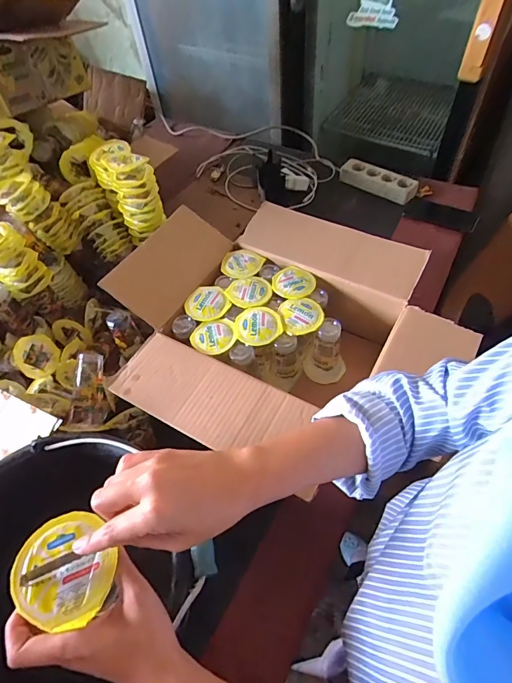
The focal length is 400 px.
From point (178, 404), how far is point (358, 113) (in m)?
1.290

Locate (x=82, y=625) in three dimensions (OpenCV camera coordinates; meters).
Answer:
(-0.121, 0.198, 0.279)

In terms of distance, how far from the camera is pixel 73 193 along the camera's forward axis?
29.93 inches

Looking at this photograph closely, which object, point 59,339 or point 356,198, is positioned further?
point 356,198

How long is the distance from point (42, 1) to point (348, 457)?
3.107ft

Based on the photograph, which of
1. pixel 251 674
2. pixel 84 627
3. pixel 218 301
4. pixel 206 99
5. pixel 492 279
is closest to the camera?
pixel 84 627

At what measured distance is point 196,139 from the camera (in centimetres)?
125.8

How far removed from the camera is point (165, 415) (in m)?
0.560

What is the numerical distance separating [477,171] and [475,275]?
21.30 inches

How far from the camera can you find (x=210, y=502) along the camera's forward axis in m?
0.285

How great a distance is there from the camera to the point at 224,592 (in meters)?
0.576

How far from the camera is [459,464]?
27.0 cm

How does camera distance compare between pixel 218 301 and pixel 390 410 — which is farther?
pixel 218 301

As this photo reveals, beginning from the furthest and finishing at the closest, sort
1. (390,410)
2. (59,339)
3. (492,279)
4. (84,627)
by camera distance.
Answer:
(492,279) > (59,339) > (390,410) > (84,627)

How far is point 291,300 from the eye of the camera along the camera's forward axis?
67.4 centimetres

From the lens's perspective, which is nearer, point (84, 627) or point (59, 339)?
point (84, 627)

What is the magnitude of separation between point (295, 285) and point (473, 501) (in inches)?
19.03

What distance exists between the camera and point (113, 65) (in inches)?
78.77

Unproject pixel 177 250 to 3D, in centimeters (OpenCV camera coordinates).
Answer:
(-14.0, -16.3, 71.8)

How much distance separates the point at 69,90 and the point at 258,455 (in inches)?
38.64

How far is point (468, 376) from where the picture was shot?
1.064 ft

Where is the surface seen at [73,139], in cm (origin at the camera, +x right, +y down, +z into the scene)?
(-42.0, -46.5, 92.2)

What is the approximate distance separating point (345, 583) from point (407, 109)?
1.595 metres
